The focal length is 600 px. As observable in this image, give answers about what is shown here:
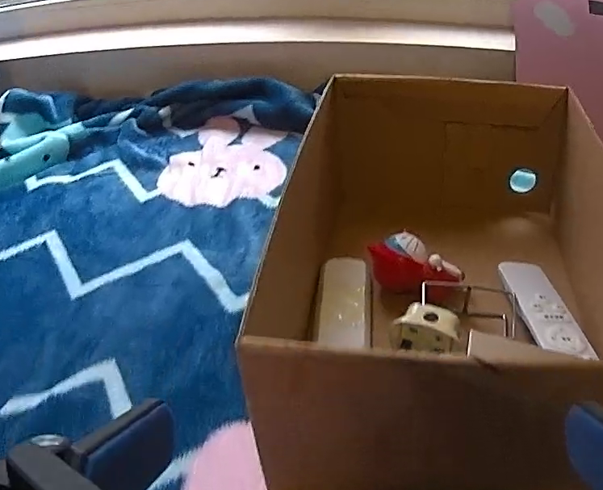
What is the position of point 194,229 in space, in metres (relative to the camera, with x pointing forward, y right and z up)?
(0.562, -0.101, 0.015)

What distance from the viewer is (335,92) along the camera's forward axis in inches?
20.44

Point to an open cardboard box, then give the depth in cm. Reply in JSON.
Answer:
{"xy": [469, 418], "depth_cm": 25.3}

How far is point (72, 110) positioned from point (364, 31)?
0.407 metres

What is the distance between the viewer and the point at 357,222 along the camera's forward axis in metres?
0.552

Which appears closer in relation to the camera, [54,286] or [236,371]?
[236,371]

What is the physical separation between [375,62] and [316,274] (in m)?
0.364

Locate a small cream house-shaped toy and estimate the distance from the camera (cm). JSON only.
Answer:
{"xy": [426, 325], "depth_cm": 36.7}

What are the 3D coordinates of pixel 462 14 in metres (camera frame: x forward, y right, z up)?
(0.748, 0.211, 0.312)

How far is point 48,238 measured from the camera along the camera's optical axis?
56.7 centimetres

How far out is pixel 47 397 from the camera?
39.6cm

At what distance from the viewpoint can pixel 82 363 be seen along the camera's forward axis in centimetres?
42.2

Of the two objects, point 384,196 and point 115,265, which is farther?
point 384,196

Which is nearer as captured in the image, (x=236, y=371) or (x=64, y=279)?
(x=236, y=371)

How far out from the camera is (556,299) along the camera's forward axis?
1.359ft

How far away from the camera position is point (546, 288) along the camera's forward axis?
0.426 metres

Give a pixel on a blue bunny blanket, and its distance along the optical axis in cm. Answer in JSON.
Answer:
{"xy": [25, 273], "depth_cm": 52.2}

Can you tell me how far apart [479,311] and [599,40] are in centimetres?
43.3

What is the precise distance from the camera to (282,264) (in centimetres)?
34.3

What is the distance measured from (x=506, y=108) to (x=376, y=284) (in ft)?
0.633
